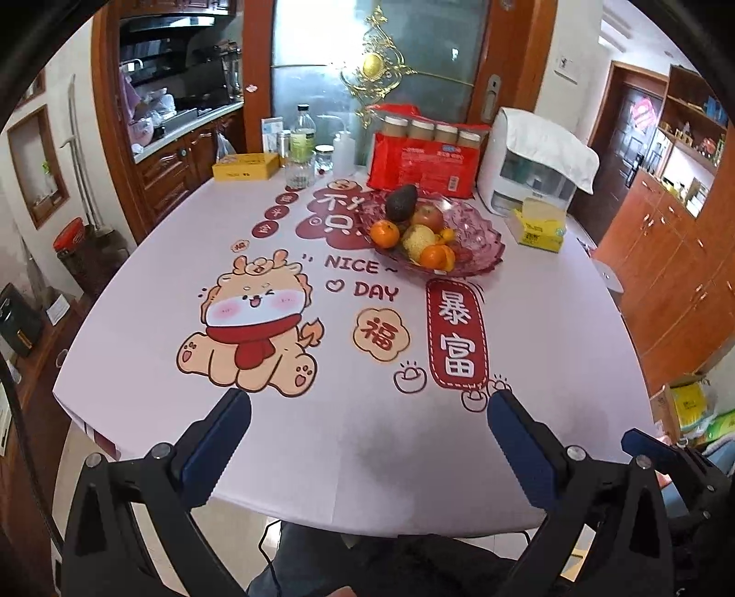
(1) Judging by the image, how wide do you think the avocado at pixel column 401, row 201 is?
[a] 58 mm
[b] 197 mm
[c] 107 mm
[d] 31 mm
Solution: a
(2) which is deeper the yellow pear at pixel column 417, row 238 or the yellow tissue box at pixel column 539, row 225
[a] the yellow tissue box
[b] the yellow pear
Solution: a
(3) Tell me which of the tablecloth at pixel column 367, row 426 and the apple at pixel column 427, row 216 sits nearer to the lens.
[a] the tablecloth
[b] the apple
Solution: a
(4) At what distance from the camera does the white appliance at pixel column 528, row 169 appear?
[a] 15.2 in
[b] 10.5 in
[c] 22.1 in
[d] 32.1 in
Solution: c
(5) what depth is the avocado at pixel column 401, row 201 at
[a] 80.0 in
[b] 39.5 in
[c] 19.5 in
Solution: c
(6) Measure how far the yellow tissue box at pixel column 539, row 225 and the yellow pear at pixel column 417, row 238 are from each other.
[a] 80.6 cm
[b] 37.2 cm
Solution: b
